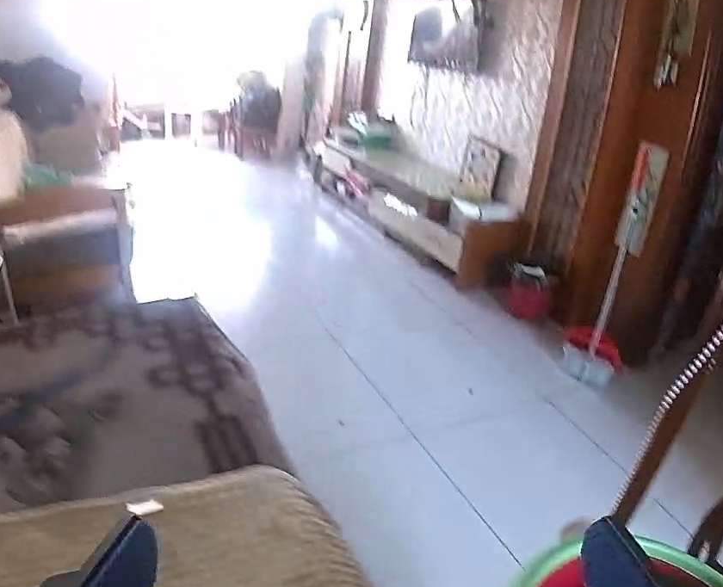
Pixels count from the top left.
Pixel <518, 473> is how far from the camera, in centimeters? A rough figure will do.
about 148 centimeters

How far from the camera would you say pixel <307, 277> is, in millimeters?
about 2574 millimeters

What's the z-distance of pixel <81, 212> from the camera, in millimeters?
about 1822 millimeters

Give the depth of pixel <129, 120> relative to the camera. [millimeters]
about 4883 millimeters

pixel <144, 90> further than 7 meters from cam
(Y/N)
N

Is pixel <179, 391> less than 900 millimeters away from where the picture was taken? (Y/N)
Y

